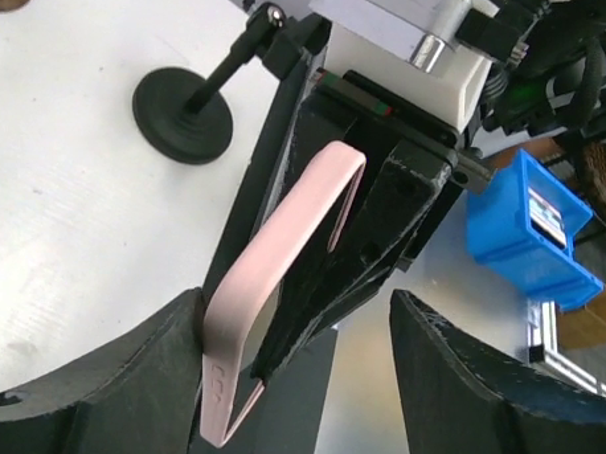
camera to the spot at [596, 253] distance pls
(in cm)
Approximately 351.1 cm
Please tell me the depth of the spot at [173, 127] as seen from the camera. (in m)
Approximately 0.537 m
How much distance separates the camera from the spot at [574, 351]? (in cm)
Approximately 282.2 cm
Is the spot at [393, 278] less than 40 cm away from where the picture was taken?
Nope
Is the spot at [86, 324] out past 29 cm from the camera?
Yep
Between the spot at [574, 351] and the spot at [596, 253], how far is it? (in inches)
Approximately 39.0 in
